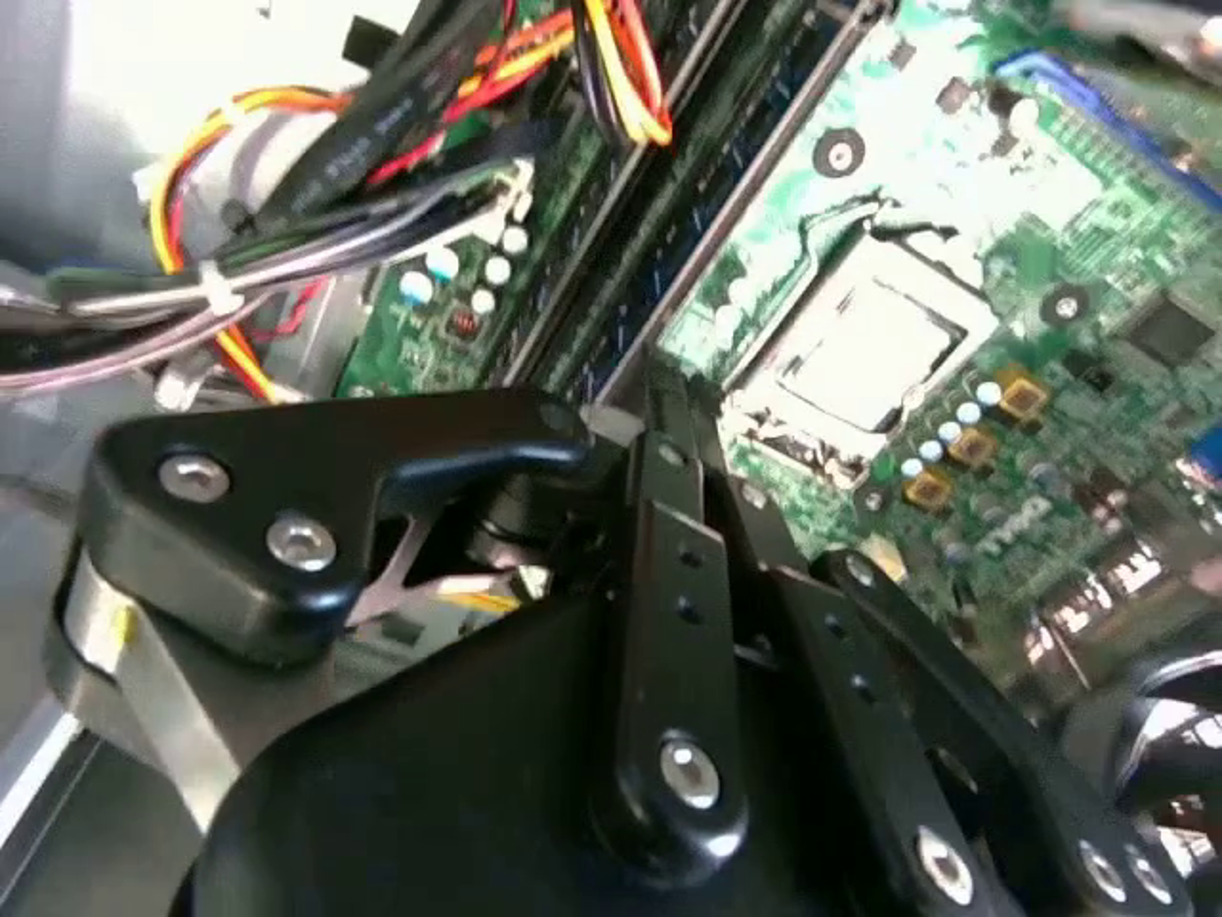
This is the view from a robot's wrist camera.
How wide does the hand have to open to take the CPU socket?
64 mm

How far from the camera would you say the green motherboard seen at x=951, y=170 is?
173 mm

